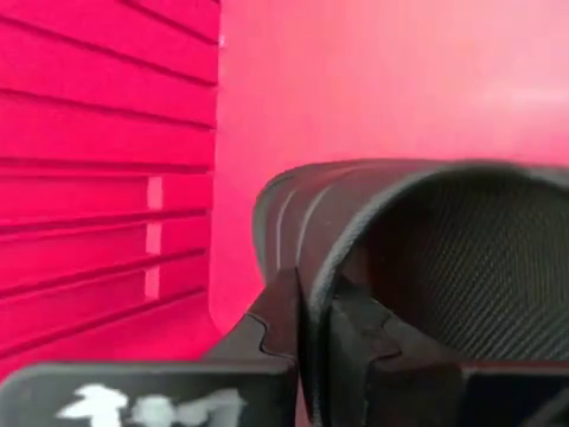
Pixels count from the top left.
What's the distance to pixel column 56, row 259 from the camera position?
About 20.0 centimetres from the camera.
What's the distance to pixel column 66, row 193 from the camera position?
About 20.2 centimetres from the camera.
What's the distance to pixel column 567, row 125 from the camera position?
About 19.3 centimetres from the camera.
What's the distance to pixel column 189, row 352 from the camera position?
About 28.1 centimetres from the camera.
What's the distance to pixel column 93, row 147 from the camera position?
About 21.1 centimetres from the camera.
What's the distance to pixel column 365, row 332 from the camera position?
About 6.6 centimetres from the camera.
